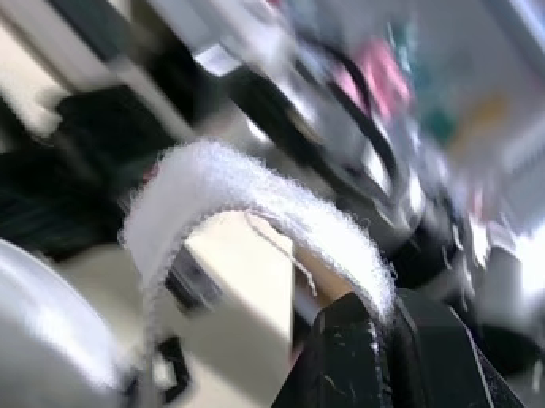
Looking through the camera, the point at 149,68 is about 20.4 cm away.
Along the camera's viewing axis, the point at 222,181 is 8.5 cm out.
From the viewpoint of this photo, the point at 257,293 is 39.8 cm away.
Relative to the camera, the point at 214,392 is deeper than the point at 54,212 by 8.4 cm.
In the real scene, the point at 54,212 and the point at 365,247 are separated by 14.9 cm, point to point.
